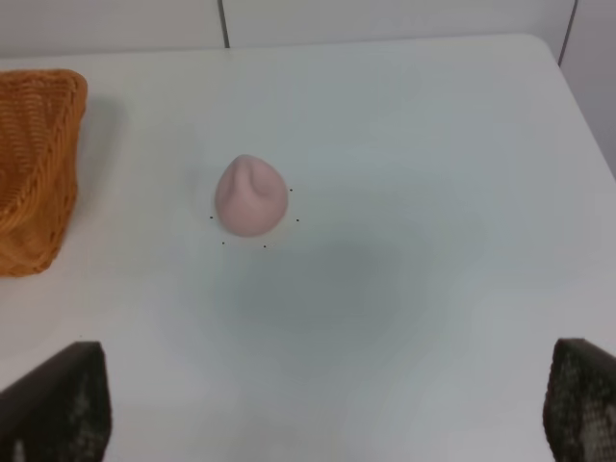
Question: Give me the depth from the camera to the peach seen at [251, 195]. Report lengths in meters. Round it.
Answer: 0.47 metres

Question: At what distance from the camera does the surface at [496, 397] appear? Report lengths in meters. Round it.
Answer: 0.38 metres

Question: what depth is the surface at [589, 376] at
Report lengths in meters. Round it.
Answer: 0.10 metres

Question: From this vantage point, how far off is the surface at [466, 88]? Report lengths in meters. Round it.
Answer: 0.61 metres

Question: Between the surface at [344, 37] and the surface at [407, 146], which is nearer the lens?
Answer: The surface at [407, 146]

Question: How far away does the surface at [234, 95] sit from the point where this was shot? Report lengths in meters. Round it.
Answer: 0.63 metres

